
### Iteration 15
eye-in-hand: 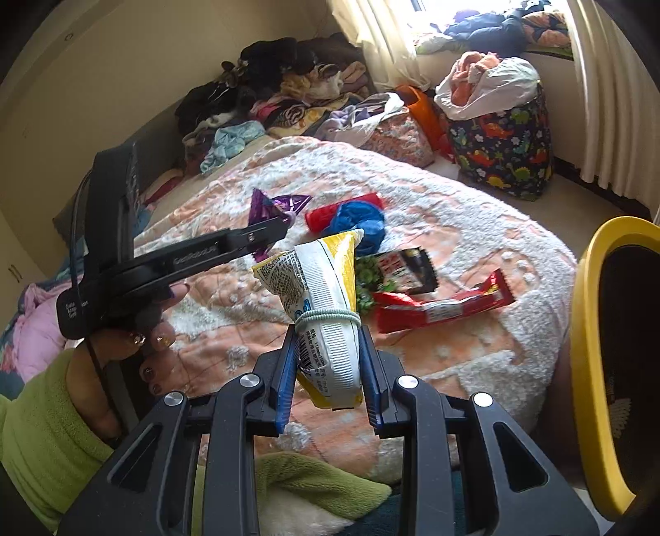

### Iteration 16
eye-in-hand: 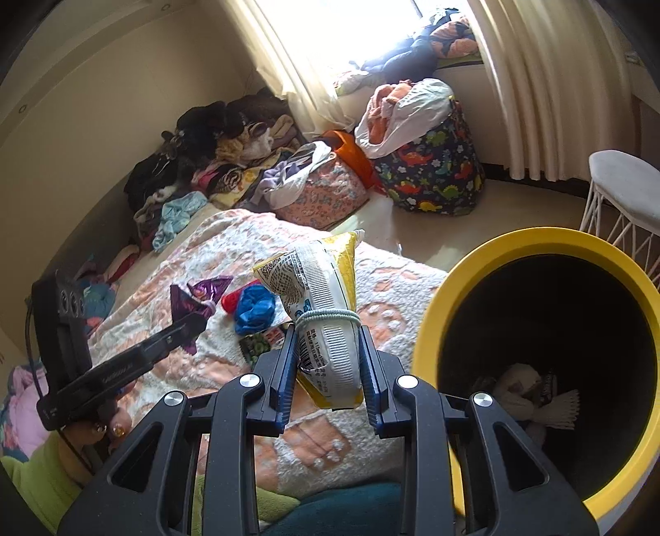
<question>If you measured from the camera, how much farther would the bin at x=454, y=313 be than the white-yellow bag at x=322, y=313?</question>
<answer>0.075 m.</answer>
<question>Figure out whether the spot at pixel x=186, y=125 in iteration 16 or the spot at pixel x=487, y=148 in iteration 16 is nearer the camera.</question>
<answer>The spot at pixel x=487, y=148 in iteration 16.</answer>
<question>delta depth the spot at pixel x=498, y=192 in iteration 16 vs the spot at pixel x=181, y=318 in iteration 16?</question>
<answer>0.812 m.</answer>
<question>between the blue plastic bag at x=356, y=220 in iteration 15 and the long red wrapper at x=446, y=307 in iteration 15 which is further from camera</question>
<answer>The blue plastic bag.</answer>
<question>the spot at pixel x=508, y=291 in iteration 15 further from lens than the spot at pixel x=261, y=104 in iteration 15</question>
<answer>Nope.</answer>
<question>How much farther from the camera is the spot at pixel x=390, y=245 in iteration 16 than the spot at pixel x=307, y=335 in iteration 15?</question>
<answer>1.016 m.</answer>
